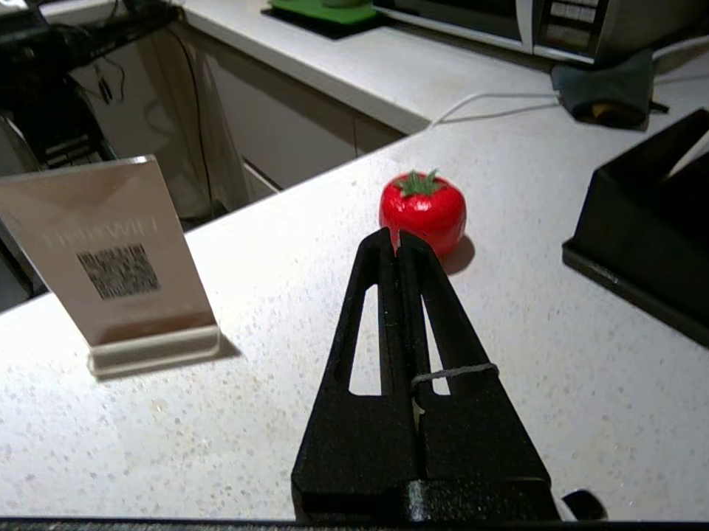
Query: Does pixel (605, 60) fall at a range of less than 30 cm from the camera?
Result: nope
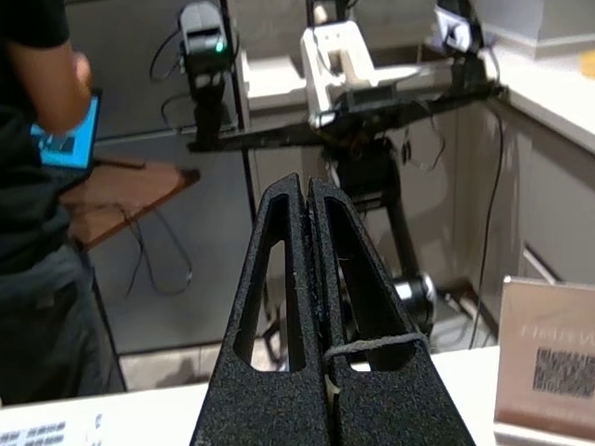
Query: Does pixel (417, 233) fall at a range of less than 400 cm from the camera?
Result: yep
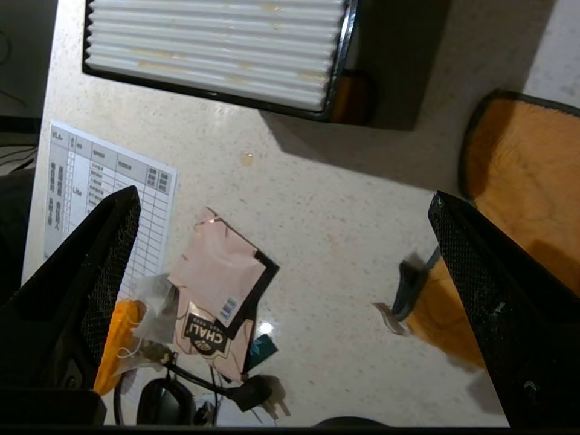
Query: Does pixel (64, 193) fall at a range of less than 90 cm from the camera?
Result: yep
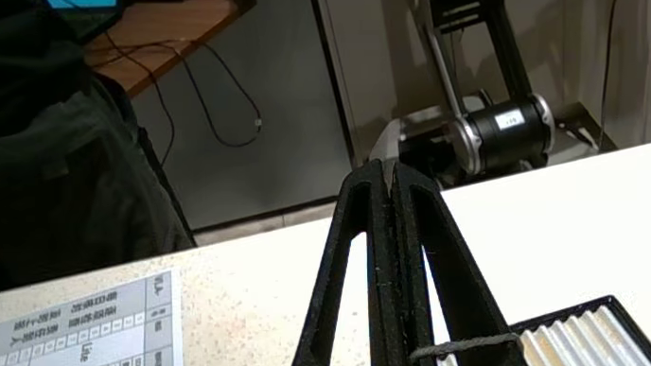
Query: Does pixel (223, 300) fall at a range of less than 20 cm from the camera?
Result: nope
